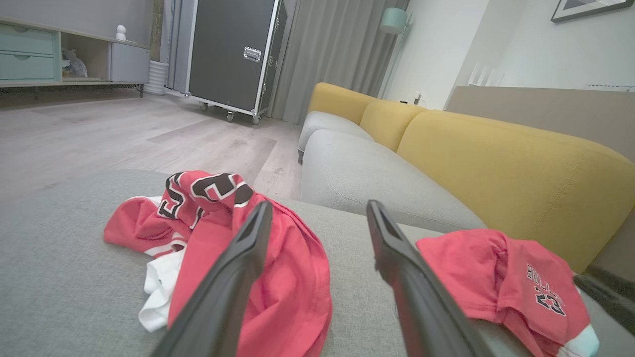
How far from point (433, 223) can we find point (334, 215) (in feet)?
1.315

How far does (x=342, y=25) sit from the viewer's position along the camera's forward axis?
125.01 inches

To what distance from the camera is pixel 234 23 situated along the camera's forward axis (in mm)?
2165

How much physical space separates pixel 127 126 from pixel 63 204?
169.2 centimetres

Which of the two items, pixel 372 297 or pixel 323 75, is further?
pixel 323 75

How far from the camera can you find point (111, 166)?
1.070 meters

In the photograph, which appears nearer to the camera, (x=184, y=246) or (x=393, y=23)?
(x=184, y=246)

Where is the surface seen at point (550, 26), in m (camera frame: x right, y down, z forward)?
(1.404, -0.982, 1.361)

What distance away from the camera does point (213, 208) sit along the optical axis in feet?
0.748

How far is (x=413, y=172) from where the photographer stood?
1070 millimetres

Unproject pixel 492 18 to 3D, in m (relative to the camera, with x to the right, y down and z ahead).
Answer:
(1.202, -1.176, 1.594)

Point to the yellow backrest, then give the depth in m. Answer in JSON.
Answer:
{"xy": [496, 163], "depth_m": 0.860}

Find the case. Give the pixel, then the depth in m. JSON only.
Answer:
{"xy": [233, 54], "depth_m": 2.263}

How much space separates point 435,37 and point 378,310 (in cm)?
267.2

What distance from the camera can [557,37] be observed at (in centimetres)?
130.7

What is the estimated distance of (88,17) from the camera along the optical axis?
1902 mm

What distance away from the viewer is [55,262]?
7.96 inches

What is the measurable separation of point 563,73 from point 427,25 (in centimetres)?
160.3

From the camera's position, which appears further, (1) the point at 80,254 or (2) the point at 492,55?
(2) the point at 492,55
